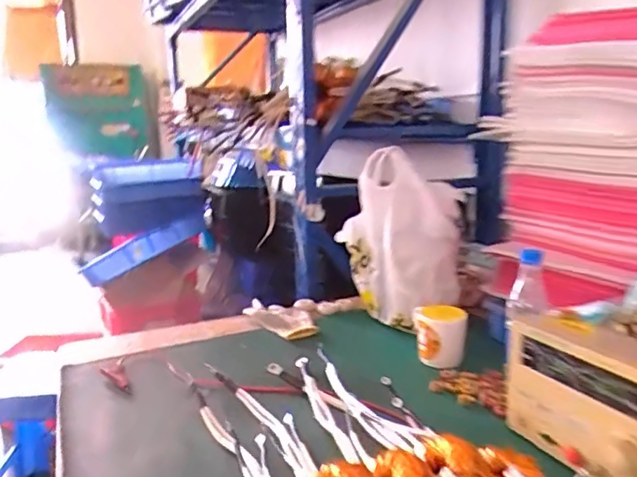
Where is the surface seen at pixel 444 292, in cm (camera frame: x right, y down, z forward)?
(26.4, 11.4, 115.8)

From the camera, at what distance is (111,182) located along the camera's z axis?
82.95 inches

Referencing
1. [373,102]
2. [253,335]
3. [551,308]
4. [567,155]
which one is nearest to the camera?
[551,308]

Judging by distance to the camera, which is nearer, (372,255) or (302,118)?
(372,255)

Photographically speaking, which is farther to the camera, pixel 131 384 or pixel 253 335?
pixel 253 335

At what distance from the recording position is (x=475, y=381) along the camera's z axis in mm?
912

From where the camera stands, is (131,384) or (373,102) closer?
(131,384)

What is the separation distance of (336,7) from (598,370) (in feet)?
5.049

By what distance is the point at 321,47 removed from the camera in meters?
2.315

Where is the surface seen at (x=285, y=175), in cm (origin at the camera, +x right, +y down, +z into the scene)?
(-10.0, -19.4, 168.6)

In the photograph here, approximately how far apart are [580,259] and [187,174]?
153.0 centimetres

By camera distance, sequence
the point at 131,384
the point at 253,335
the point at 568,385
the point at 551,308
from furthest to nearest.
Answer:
1. the point at 253,335
2. the point at 131,384
3. the point at 551,308
4. the point at 568,385

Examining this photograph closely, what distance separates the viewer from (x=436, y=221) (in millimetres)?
1073

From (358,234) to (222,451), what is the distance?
0.562 metres

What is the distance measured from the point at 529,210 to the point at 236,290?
3.457 feet

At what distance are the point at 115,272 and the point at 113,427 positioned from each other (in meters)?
0.973

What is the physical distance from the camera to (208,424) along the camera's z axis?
2.595 feet

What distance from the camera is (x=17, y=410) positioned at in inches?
56.20

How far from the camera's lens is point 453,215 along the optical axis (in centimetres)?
114.8

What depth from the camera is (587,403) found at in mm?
663

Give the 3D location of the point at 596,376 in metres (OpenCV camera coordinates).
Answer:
(0.325, 0.161, 0.646)

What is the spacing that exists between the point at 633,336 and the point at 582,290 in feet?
1.186

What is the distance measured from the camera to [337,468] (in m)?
0.564
